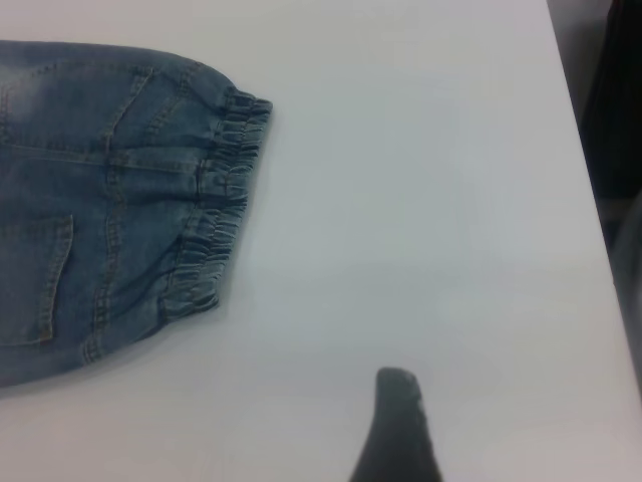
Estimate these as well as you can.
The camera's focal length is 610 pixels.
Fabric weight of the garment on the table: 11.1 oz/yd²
Q: Does the waistband seen at x=216, y=211 lie beyond 80 centimetres of the camera? Yes or no?
A: No.
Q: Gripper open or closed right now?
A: Can't tell, only one blurry dark tip is in view.
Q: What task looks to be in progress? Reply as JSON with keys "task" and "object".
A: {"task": "handling clothing, possibly folding or flattening", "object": "blue denim garment"}
Q: How far away from the viewer does the spot at x=216, y=217 sit in cm? A rough figure will do.
A: Approximately 49 centimetres.
Q: Tell me how far into the scene the spot at x=406, y=284 sits, measured from the camera. [cm] A rough figure will do.
A: Approximately 44 centimetres.
Q: Length of the straight line joining the waistband seen at x=216, y=211 and the spot at x=128, y=176 in cm? A rough figure will do.
A: Approximately 9 centimetres.
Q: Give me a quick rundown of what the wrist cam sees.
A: A blue denim garment with a gathered elastic edge lies on a plain white surface, partly cut off at the left of the frame. A blurry dark tip, likely part of the gripper, pokes in at the bottom. Past the right edge of the surface it's dark and grey.
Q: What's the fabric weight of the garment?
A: It's 11.1 oz/yd².
